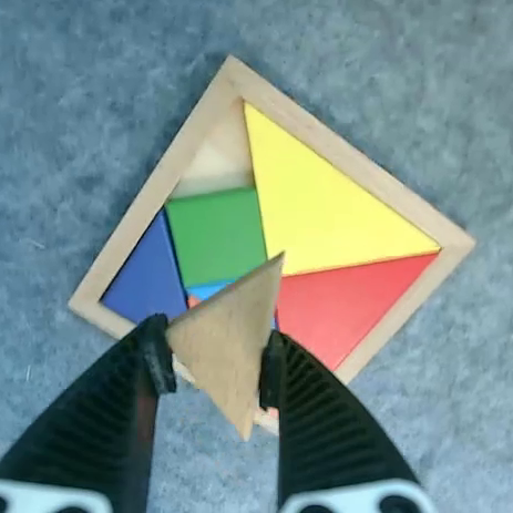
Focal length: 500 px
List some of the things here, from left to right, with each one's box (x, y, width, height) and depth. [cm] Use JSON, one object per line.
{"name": "wooden puzzle tray", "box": [70, 57, 404, 325], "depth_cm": 19.5}
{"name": "blue puzzle piece", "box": [101, 209, 86, 115], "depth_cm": 20.4}
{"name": "green square block", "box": [166, 187, 101, 100], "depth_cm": 19.7}
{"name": "blue puzzle piece", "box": [187, 280, 91, 49], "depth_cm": 20.4}
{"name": "yellow triangle", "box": [245, 104, 195, 171], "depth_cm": 19.3}
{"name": "red triangle", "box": [277, 254, 160, 116], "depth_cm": 20.7}

